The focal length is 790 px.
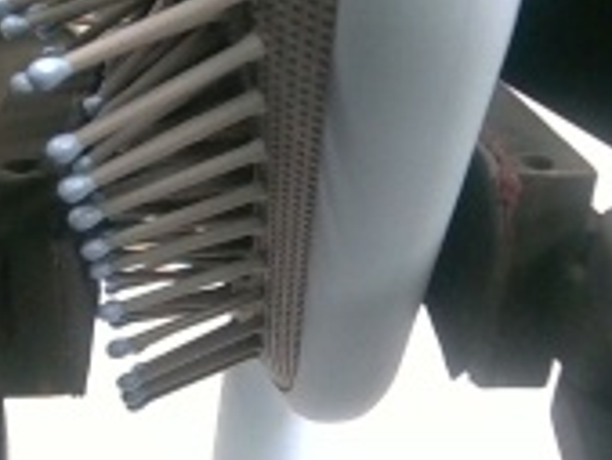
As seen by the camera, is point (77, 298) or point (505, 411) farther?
point (505, 411)

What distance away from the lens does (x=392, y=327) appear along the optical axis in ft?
0.309

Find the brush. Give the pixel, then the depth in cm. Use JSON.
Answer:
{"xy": [418, 52], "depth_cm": 6.7}

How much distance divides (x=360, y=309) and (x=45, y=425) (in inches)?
11.80

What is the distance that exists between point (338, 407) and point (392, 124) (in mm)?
44

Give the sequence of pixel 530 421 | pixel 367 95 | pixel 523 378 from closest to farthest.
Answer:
pixel 367 95 → pixel 523 378 → pixel 530 421

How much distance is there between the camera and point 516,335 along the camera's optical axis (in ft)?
0.302

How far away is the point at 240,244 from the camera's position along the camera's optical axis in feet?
0.306

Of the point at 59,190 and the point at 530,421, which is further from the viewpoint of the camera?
the point at 530,421

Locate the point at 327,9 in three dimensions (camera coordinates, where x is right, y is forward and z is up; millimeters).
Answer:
(2, 67, 19)

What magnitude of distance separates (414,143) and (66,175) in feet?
0.118

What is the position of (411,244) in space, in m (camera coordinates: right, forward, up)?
(0.011, 0.084, -0.001)

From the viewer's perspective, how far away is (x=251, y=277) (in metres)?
0.095

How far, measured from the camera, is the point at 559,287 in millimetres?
90

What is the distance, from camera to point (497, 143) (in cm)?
9.1

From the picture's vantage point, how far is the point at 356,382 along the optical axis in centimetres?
10.0

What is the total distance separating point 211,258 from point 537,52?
0.666 m

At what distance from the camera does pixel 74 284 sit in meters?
0.086
